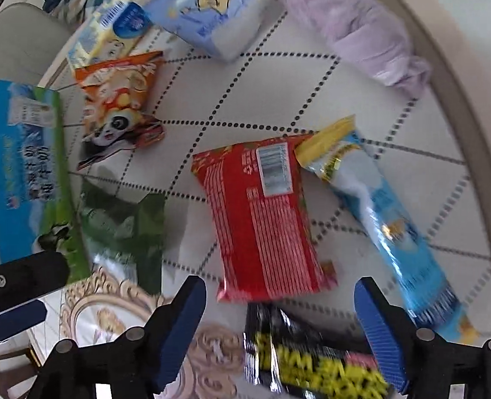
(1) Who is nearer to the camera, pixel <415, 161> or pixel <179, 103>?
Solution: Pixel <415, 161>.
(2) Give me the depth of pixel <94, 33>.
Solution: 22.0 centimetres.
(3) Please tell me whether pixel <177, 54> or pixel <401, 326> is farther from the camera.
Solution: Pixel <177, 54>.
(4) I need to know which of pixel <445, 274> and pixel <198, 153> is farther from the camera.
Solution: Pixel <198, 153>.
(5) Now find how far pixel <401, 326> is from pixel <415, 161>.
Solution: 13.4 centimetres.
